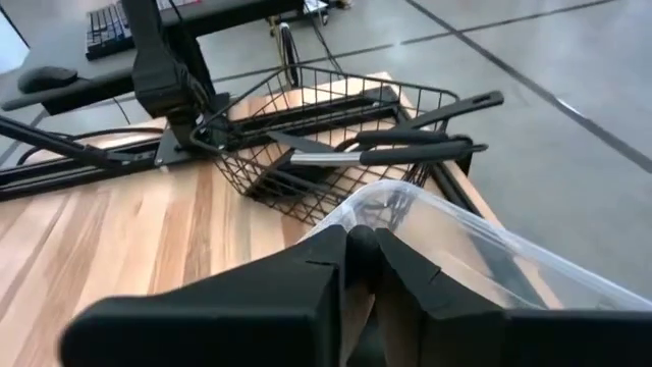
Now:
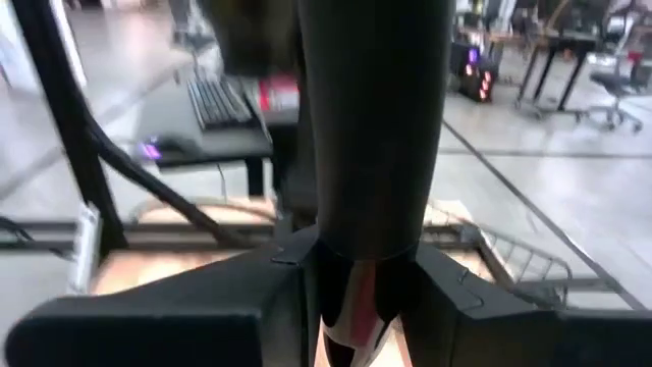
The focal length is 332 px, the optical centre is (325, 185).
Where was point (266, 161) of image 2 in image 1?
hidden
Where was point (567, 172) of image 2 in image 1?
[562, 30]
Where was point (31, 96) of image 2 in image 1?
out of view
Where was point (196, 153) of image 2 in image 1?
[76, 84]
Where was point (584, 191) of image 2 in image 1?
[580, 46]
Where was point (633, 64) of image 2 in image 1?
out of view
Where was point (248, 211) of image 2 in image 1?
[136, 132]
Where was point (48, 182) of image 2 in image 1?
hidden
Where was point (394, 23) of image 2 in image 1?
moved
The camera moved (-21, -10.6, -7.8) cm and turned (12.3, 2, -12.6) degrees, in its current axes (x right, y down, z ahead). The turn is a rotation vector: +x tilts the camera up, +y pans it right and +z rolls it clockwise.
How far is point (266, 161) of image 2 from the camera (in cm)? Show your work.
In image 1: hidden, so can't triangulate
Estimated depth ≈ 93.9 cm
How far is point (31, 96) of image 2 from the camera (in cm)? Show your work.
In image 1: out of view, so can't triangulate
Estimated depth ≈ 353.2 cm
